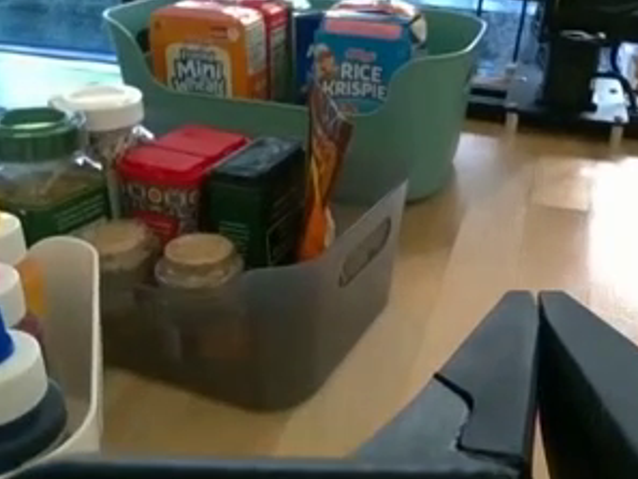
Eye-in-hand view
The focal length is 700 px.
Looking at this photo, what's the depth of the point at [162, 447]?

0.325 metres

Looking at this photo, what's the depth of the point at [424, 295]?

0.422 metres

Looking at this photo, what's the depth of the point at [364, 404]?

0.340 metres

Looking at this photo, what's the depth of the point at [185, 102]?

0.536 metres

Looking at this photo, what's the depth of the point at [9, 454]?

0.217 metres

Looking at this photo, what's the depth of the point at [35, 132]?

0.351 metres

